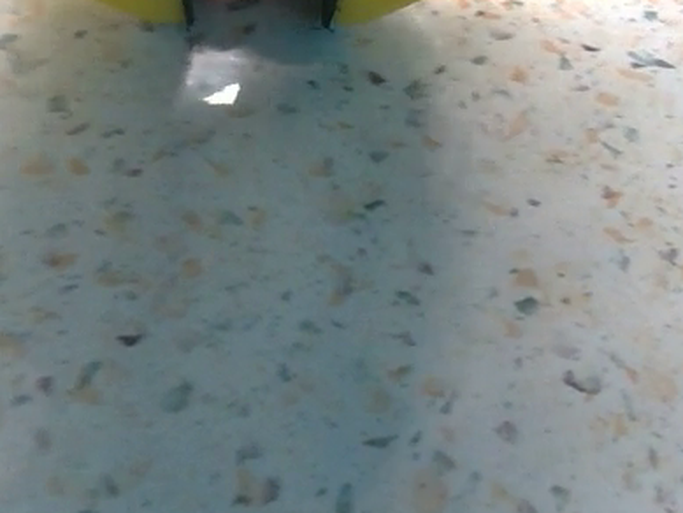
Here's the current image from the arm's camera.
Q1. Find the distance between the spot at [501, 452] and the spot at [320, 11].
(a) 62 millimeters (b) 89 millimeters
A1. a

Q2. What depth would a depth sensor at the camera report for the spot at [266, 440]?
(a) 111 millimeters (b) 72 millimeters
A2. b

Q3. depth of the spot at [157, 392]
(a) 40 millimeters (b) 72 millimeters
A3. b

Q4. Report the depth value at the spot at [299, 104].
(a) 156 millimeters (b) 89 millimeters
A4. b

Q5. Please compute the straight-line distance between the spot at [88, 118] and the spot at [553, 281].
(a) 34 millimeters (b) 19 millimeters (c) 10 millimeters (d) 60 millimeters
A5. d

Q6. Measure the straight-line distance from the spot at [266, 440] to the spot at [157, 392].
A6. 13 millimeters.

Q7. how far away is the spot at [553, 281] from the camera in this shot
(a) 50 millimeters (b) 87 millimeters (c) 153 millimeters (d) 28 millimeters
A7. b

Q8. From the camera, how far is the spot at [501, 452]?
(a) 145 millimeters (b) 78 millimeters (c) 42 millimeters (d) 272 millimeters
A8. b

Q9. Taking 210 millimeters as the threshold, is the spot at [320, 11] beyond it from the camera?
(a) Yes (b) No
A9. b

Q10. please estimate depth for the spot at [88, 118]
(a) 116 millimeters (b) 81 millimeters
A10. b

